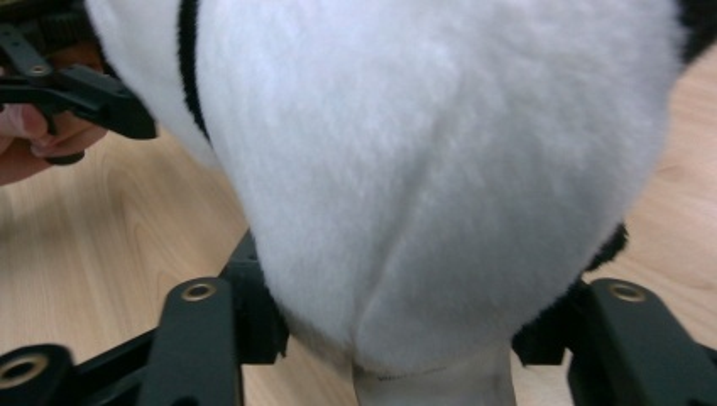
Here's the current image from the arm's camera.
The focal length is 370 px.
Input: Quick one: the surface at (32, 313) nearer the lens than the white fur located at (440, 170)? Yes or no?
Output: no
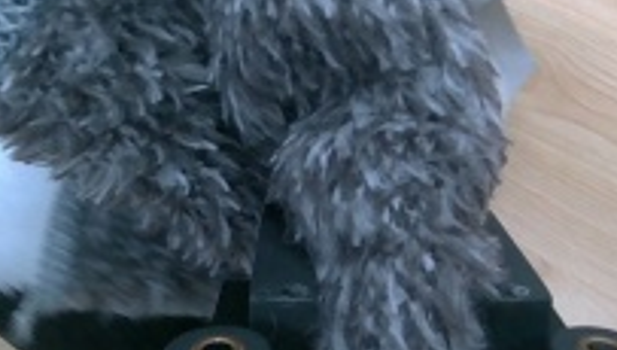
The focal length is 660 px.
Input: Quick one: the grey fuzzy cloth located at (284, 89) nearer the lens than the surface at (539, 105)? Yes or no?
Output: yes
